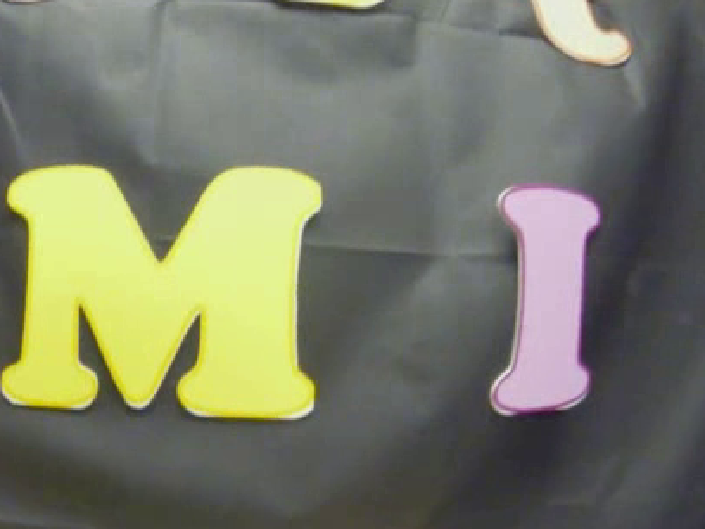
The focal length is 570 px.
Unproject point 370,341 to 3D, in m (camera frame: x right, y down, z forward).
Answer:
(0.021, 0.095, 0.608)

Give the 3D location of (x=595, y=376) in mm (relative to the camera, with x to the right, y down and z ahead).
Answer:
(330, 147, 669)

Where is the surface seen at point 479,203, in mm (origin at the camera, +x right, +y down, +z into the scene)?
(161, -88, 677)

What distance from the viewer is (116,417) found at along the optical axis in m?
0.525

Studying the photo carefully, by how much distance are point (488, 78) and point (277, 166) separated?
1.162 ft

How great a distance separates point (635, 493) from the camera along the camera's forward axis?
671 millimetres

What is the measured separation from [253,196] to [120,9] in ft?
1.186

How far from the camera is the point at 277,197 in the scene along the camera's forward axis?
61.6cm

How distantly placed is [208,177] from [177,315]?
7.20 inches

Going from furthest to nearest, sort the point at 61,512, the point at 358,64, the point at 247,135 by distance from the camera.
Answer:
the point at 358,64
the point at 247,135
the point at 61,512

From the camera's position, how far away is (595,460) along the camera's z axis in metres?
0.659

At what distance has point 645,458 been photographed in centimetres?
67.7

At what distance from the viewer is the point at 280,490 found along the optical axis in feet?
1.816

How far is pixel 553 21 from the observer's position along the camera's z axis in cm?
79.4

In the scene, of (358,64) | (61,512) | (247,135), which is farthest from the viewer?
(358,64)

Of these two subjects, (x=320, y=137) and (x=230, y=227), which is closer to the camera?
(x=230, y=227)

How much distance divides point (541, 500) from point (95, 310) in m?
0.615

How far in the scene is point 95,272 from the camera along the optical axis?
1.797ft

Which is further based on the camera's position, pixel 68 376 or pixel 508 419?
pixel 508 419

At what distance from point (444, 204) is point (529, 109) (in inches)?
9.23

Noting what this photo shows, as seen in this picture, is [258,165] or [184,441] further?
[258,165]

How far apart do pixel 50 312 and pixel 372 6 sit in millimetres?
644

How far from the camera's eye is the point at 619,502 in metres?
0.664
